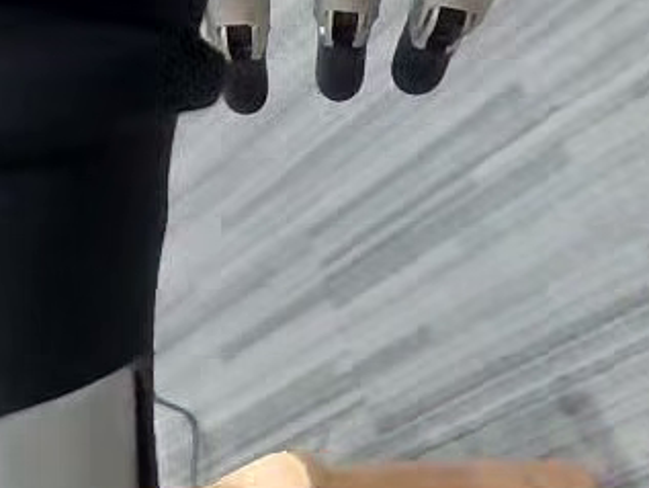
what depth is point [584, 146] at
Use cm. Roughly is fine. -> 70 cm
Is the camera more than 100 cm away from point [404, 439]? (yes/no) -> no
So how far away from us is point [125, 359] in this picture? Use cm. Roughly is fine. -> 7 cm
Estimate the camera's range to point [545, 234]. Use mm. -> 698 mm
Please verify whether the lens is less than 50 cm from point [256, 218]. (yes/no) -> no
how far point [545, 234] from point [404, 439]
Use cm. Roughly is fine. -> 28 cm
